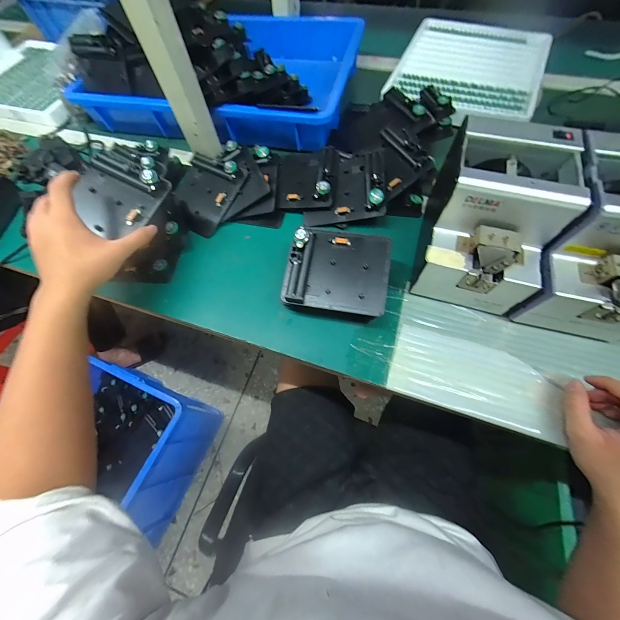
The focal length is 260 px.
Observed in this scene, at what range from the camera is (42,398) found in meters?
0.253

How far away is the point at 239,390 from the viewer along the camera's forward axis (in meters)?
1.089

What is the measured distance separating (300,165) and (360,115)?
0.200m

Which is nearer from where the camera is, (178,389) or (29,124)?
(29,124)

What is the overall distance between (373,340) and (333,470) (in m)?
0.258

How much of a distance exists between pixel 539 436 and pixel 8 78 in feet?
4.531

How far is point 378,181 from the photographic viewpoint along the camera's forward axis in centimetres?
41.2

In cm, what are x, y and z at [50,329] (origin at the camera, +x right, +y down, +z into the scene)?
(-26.5, 2.0, 27.0)

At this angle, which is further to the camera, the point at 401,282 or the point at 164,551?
the point at 164,551

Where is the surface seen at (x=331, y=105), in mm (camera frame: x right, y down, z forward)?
(38, -362, 466)

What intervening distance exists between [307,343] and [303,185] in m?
0.275

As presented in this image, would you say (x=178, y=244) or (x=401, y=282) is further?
(x=178, y=244)

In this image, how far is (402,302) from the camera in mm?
377

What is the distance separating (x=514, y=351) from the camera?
0.340 m

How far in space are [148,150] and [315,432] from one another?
589 mm

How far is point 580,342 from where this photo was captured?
33.8 centimetres

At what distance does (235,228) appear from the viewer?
45.0 cm

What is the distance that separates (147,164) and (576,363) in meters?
0.694

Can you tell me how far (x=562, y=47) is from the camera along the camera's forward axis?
2.418 feet

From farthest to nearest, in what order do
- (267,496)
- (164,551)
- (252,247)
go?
(164,551) > (267,496) > (252,247)

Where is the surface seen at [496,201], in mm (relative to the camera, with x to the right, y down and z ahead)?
(196, -114, 277)

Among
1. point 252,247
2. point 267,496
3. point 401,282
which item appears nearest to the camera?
point 401,282

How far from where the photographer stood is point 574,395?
0.289m
